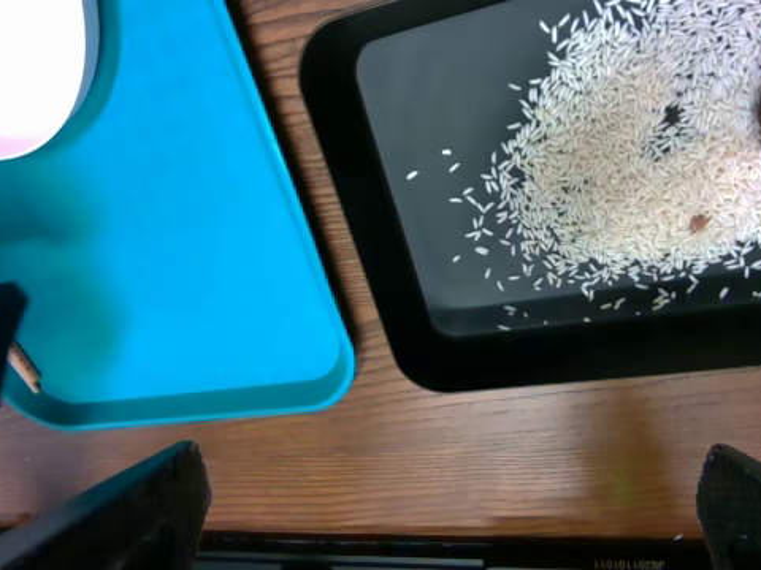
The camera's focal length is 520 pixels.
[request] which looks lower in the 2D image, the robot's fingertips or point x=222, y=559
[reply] Point x=222, y=559
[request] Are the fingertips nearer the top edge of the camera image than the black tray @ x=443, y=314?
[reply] No
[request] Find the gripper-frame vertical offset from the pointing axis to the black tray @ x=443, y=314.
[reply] Down by 7.1 cm
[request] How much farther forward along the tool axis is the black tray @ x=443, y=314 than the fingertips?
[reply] About 19.5 cm
